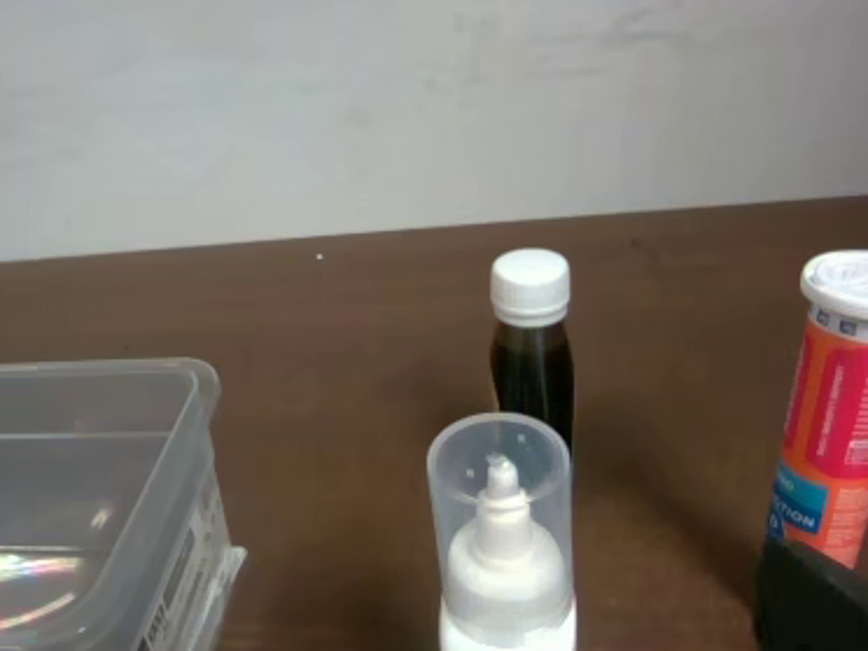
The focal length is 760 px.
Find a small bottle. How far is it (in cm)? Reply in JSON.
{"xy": [530, 355], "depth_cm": 30.0}
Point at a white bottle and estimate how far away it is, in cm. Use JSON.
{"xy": [509, 586], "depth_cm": 15.4}
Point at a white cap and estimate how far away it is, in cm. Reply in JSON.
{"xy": [530, 271], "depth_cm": 29.3}
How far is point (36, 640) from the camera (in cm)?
19.5
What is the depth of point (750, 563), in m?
0.294
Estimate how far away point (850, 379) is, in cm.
21.6
